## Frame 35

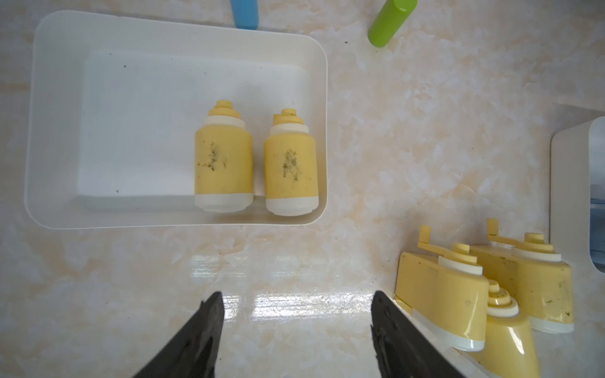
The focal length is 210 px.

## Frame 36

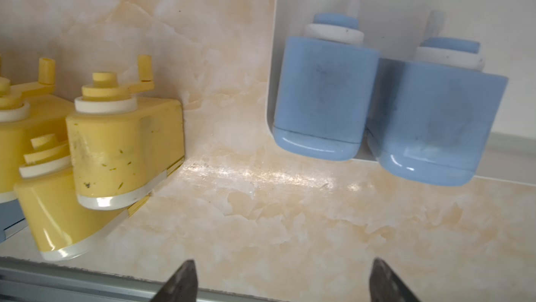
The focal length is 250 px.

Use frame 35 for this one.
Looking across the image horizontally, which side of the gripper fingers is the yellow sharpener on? Right.
